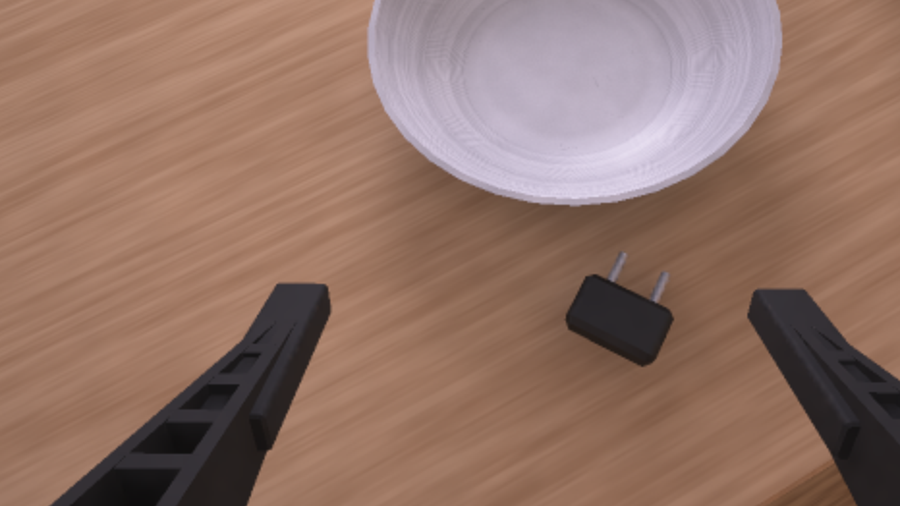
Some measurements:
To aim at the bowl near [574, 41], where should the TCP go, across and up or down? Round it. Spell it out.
three centimetres to the right; one centimetre up
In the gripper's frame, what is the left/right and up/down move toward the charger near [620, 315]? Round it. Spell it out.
four centimetres to the right; seven centimetres down
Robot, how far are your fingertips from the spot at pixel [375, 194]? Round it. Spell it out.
eighteen centimetres
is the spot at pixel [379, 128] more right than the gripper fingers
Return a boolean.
false
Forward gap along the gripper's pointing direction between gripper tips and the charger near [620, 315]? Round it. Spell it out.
nine centimetres
